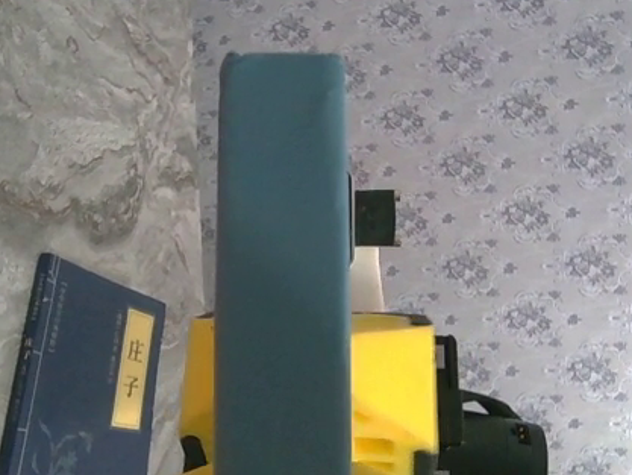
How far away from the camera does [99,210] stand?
47.9cm

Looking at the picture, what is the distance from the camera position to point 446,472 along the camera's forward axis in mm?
243

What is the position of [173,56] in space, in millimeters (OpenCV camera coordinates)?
(-152, -191, 629)

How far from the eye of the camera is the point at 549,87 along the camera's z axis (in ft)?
2.22

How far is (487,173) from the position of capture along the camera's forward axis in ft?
2.26

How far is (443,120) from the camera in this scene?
699mm

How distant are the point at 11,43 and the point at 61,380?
0.23 metres

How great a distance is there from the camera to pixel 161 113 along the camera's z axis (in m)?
0.60

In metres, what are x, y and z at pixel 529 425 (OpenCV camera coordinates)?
(0.088, 0.077, 0.248)

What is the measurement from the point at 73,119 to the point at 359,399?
38.9 centimetres

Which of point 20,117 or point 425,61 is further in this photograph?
point 425,61

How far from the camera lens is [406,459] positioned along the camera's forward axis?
175 millimetres

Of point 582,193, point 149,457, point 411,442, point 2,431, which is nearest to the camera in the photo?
point 411,442

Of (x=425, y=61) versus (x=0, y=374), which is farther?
(x=425, y=61)

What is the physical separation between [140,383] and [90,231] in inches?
5.21

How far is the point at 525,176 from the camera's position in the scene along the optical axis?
682mm

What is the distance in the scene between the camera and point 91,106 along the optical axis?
474mm

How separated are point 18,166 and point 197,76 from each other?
40.5 centimetres

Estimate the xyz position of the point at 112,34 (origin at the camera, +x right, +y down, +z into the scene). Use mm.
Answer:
(-176, -176, 511)

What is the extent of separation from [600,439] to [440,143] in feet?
1.23

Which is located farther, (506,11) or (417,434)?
(506,11)

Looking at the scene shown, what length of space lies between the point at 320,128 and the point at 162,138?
0.57 m

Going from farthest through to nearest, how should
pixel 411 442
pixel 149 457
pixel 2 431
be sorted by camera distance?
pixel 149 457 → pixel 2 431 → pixel 411 442
